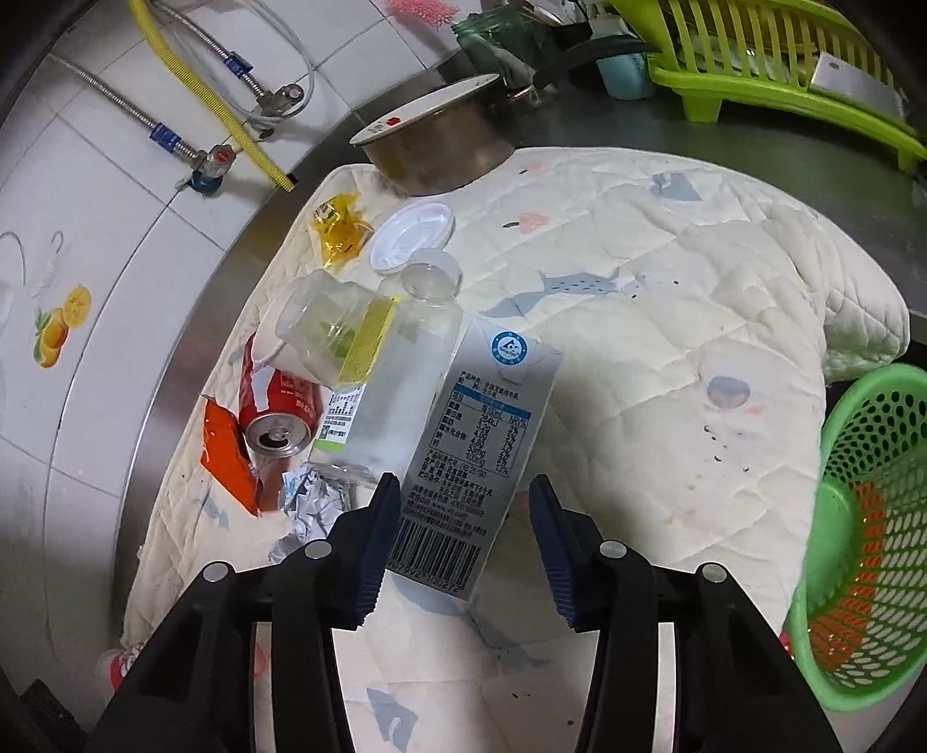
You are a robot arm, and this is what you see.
If the photo were rotated 90 degrees clockwise, which would be further right: the white lid seen at (412, 234) or the red can seen at (278, 411)? Return JSON.
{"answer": "the white lid"}
Under the convention that brightness falls off with distance from the lens in a depth image, which object shows up more brightly, the white lid seen at (412, 234) or the orange wrapper seen at (226, 457)? Return JSON.
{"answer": "the orange wrapper"}
Which half of the picture would contain the red can seen at (278, 411), left or right, after a flip that keeps the top and bottom edges where they are? Return JSON.
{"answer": "right"}
If a scanner bar swept this photo starting at its right side, which would it pass over later, the white lid seen at (412, 234) or the orange wrapper seen at (226, 457)? Return JSON.
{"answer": "the orange wrapper"}
If they were exactly equal in size, which would fill more of the frame: the yellow wrapper seen at (342, 231) or the red can seen at (278, 411)? Return JSON.
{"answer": "the red can"}
